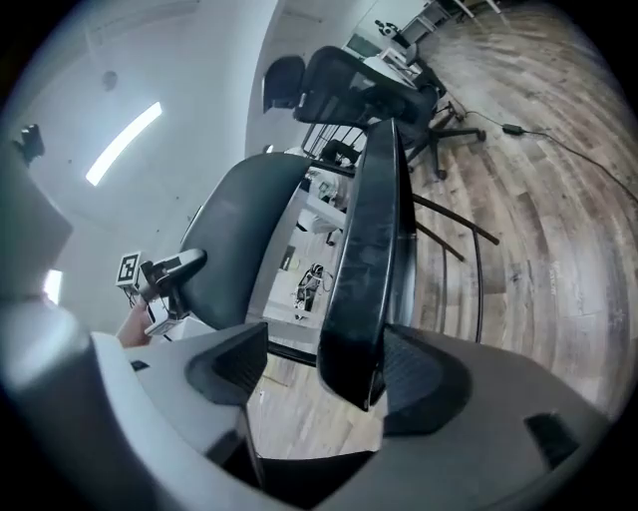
Query: From the camera, how far is pixel (203, 199)?
Result: Approximately 4.68 m
Query: From the camera, how far is pixel (227, 168)?
Result: Approximately 3.88 m
Query: What's the depth of pixel (269, 266) in this frame?
Result: Approximately 0.49 m
Query: Could you work out the distance between pixel (227, 168) and pixel (203, 199)?
Result: Approximately 1.83 m
